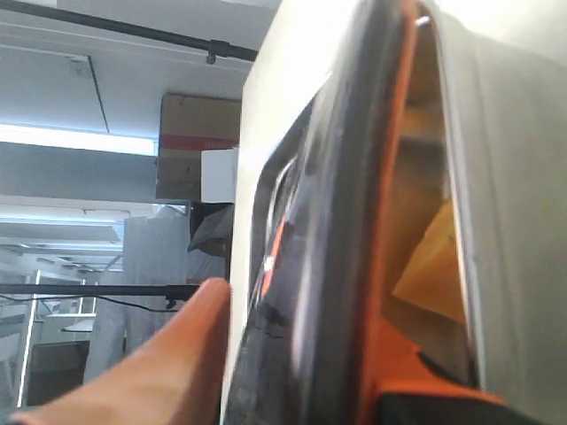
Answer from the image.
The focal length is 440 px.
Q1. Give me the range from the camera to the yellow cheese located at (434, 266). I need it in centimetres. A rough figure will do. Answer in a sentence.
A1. The distance from the camera to the yellow cheese located at (434, 266) comes out to 14 centimeters.

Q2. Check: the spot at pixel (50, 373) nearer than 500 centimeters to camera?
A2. yes

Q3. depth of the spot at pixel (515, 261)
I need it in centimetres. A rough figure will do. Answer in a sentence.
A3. The distance from the camera to the spot at pixel (515, 261) comes out to 10 centimeters.

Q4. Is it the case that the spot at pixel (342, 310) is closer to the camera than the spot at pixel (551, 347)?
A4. yes

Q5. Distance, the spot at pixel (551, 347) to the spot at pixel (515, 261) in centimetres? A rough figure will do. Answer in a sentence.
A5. As the crow flies, the spot at pixel (551, 347) to the spot at pixel (515, 261) is 2 centimeters.

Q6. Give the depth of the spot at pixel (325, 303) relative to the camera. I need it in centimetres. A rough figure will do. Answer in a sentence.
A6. The z-distance from the camera to the spot at pixel (325, 303) is 7 centimeters.

